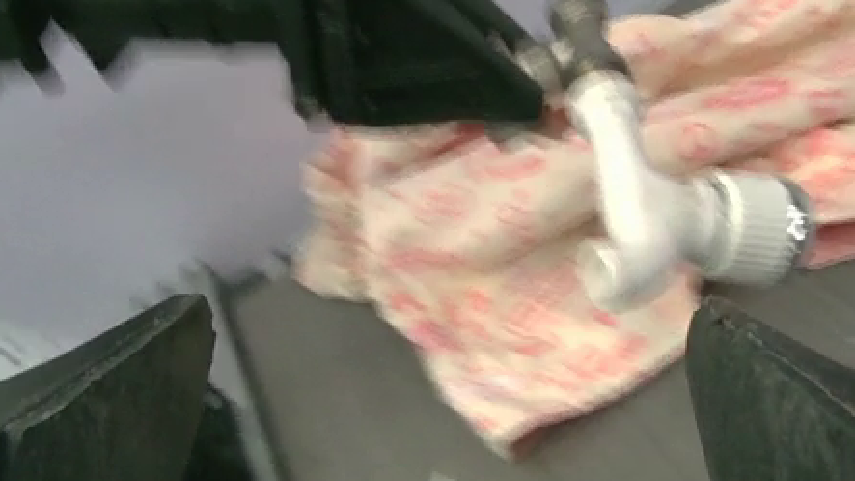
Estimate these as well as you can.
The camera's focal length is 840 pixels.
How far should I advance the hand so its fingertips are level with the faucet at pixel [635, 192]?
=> 9.7 cm forward.
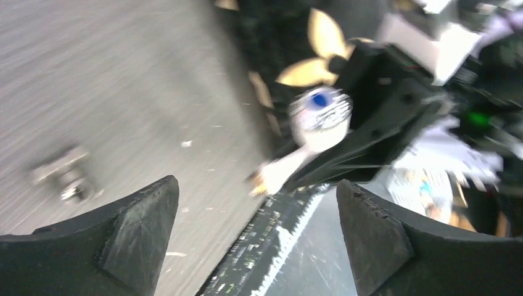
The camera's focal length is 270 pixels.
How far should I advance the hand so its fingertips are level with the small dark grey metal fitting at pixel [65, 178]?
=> 8.7 cm forward.
